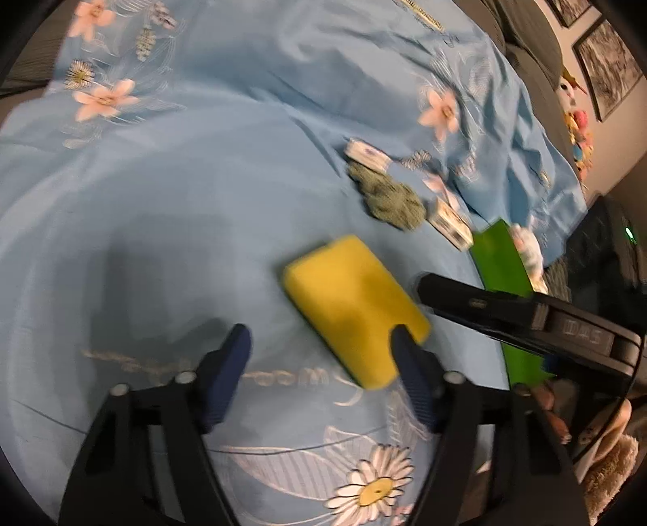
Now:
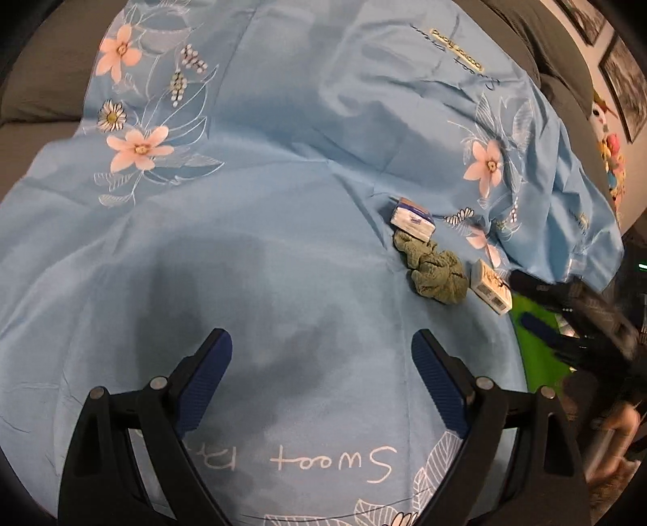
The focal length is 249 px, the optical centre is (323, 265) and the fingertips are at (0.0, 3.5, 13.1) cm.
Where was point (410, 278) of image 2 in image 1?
[365, 203]
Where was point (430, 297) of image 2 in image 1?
[386, 221]
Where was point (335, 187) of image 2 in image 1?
[291, 126]
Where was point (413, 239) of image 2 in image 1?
[367, 170]
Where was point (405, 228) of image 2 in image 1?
[360, 159]
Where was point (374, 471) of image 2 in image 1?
[341, 392]
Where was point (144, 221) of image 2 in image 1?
[107, 151]
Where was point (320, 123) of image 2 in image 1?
[277, 68]
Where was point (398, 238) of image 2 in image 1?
[352, 168]
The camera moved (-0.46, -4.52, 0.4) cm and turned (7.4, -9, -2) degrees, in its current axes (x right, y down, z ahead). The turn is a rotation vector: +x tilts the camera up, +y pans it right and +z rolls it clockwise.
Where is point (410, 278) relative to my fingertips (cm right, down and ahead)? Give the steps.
In image 1: (365, 203)
Lens distortion: too large to triangulate
Depth ≈ 25.6 cm
Right of the camera ≈ 9.3 cm
Down from the camera ≈ 1.5 cm
From the fingertips = (right, down, depth) − fingertips = (9.3, 1.5, 25.6) − (0.0, 3.5, 13.1) = (9.3, -2.0, 12.5) cm
Between the fingers? no
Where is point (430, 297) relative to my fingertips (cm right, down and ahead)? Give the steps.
In image 1: (386, 221)
Lens distortion: too large to triangulate
Depth ≈ 24.6 cm
Right of the camera ≈ 11.4 cm
Down from the camera ≈ 3.4 cm
From the fingertips = (right, down, depth) − fingertips = (11.4, 3.4, 24.6) − (0.0, 3.5, 13.1) = (11.4, -0.1, 11.5) cm
Between the fingers? no
